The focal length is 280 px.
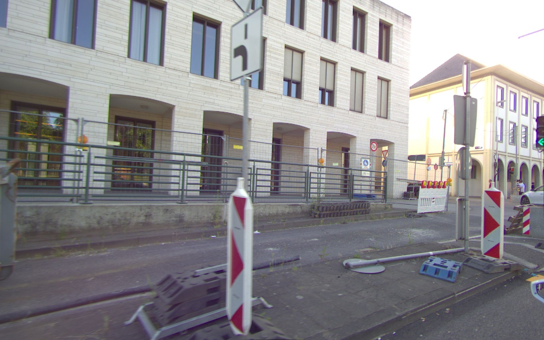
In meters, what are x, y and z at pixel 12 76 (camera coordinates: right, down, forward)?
(-9.12, -3.18, 9.71)

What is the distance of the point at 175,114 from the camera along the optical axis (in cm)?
1174

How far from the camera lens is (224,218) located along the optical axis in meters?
7.44

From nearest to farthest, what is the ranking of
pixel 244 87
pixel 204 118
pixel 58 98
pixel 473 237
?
1. pixel 244 87
2. pixel 473 237
3. pixel 58 98
4. pixel 204 118

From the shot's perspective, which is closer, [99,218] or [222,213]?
[99,218]

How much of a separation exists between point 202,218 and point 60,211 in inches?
114

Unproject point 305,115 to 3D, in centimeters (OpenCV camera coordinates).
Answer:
(172, -299, 1529)

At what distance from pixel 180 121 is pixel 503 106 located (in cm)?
3076

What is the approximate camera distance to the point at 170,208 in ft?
21.9

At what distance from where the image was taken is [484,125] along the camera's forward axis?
85.1 ft

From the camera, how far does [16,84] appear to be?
10.5 m

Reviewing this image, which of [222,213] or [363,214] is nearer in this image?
[222,213]

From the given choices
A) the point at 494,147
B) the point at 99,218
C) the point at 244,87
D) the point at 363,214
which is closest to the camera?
the point at 244,87

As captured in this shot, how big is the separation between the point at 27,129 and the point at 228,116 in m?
16.5

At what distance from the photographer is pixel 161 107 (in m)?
13.1

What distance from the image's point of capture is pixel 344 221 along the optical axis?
8.54 metres

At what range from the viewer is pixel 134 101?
12202 millimetres

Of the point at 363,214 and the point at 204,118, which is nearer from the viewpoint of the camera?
the point at 363,214

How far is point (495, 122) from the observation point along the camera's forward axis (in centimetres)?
2716

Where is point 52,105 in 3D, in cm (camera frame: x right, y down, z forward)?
(-953, -274, 1200)

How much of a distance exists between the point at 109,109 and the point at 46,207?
8.88 m

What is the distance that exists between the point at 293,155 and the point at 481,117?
20.1 meters

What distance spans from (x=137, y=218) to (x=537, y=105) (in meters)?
41.5
